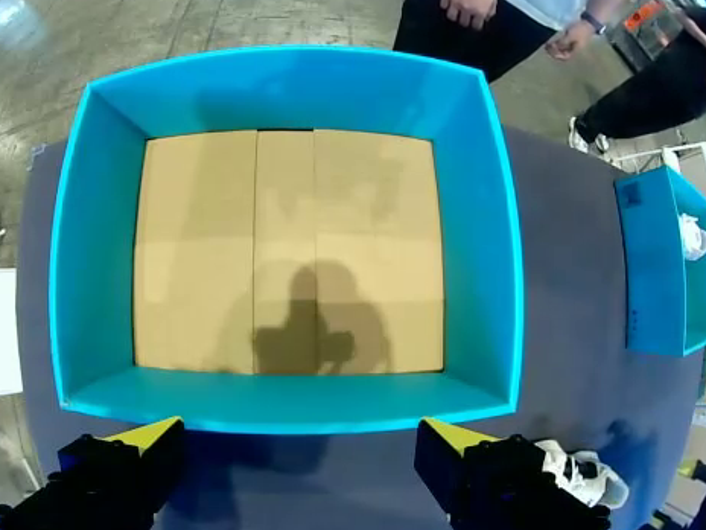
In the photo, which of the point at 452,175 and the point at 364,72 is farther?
the point at 452,175

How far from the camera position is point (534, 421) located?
371 millimetres

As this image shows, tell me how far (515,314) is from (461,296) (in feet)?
0.31

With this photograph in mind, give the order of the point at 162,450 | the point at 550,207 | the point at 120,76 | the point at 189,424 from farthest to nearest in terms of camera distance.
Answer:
the point at 550,207
the point at 120,76
the point at 189,424
the point at 162,450

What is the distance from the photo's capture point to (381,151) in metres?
0.36

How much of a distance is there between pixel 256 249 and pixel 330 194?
0.10 meters

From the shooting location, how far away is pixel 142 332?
0.30 metres

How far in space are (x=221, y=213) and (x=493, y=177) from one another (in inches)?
10.82

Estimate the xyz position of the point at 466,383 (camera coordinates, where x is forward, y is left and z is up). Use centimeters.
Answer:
(28.8, -11.5, -11.1)

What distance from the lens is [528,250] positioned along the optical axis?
39.3cm

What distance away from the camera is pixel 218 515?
28.8 centimetres

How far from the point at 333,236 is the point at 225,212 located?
121mm

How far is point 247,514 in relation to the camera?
0.29 m

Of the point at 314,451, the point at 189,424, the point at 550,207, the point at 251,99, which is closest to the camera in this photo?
the point at 189,424

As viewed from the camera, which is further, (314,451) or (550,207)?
(550,207)

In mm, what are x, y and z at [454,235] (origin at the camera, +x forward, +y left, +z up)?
(335, -109, 33)

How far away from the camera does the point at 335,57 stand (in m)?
0.24

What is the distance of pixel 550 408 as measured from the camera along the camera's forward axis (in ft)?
1.24

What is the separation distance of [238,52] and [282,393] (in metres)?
0.30

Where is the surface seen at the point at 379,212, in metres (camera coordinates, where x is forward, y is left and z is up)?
(0.357, -0.030, 0.059)

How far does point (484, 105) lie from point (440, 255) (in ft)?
0.58

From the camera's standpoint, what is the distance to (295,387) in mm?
274

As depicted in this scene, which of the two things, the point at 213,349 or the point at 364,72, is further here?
the point at 213,349
